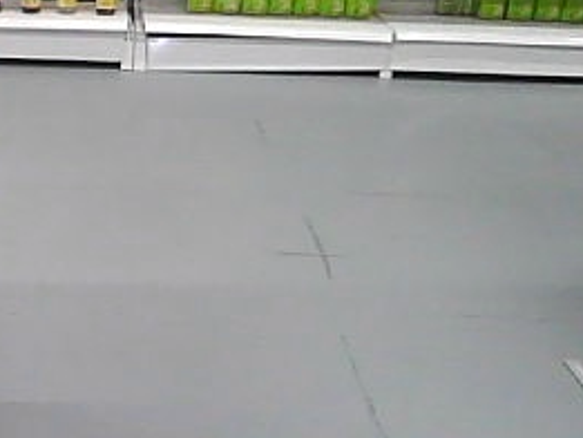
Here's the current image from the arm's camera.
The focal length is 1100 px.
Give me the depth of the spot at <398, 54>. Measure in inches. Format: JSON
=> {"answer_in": 161.3}
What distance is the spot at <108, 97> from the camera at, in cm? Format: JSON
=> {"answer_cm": 362.5}
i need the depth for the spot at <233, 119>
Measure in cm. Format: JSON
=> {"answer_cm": 352.3}
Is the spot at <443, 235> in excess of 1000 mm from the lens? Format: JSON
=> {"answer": true}
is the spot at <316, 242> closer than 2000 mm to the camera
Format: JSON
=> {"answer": false}
